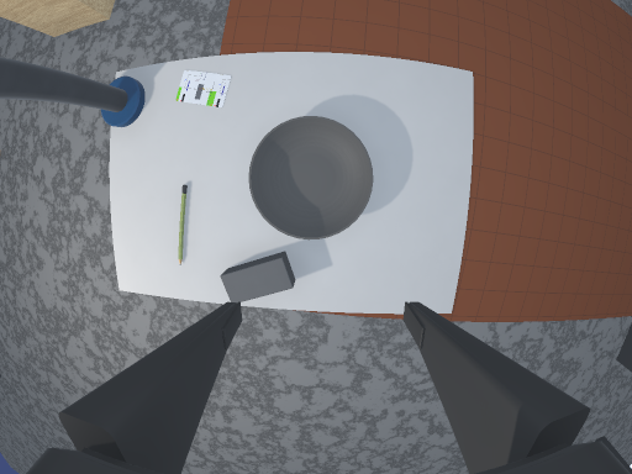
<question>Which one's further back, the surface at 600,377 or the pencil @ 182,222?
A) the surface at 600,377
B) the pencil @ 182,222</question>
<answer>A</answer>
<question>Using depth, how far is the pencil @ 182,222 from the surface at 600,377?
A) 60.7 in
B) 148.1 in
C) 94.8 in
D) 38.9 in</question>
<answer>C</answer>
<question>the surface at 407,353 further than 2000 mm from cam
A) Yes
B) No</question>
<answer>B</answer>
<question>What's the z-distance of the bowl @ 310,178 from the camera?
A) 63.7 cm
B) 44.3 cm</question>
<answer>B</answer>
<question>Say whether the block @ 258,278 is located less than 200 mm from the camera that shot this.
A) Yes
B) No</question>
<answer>B</answer>
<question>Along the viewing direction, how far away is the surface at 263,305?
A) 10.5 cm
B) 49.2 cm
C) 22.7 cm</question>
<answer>B</answer>
